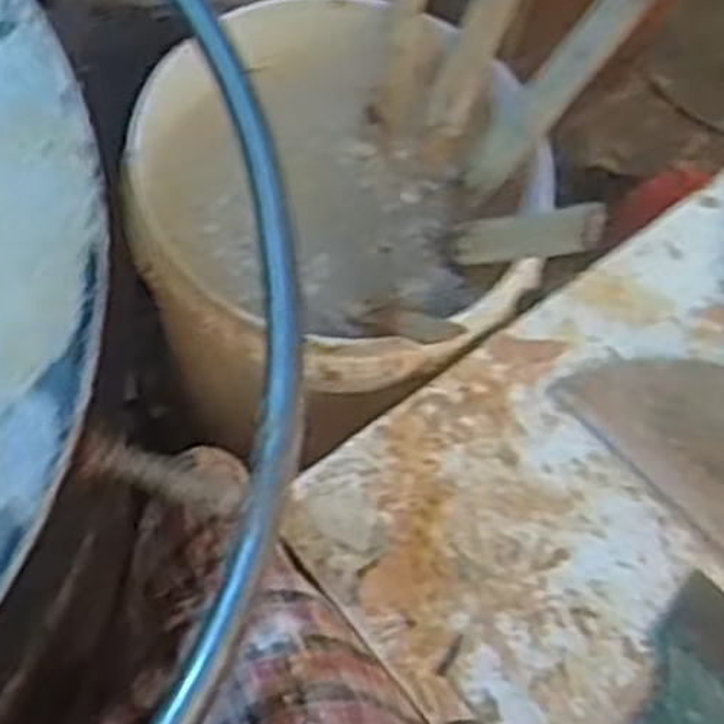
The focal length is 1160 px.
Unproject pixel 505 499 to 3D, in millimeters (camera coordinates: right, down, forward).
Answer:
(85, 82, 701)

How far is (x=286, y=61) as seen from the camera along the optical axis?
83.8cm

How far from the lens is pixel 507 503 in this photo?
2.298 feet

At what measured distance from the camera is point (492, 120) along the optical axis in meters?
0.836

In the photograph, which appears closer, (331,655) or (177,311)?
(331,655)

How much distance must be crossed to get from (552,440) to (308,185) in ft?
0.870

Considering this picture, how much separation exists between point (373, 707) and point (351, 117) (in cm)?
45.2

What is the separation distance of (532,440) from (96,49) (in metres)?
0.591

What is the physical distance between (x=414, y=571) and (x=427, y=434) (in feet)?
0.292

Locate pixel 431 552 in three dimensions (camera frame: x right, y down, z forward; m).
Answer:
(0.039, 0.111, 0.678)

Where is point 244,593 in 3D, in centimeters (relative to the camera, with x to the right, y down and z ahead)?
(-5.1, 10.0, 49.9)

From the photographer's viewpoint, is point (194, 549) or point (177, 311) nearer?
point (194, 549)

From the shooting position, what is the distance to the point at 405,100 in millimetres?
849

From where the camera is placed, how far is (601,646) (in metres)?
0.667

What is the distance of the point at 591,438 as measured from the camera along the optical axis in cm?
72.5

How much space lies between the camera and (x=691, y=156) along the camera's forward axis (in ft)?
5.475

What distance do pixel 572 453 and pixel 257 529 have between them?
270mm

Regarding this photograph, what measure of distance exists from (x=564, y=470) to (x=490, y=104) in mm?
280

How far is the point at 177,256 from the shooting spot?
2.429 feet

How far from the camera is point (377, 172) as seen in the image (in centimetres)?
84.8
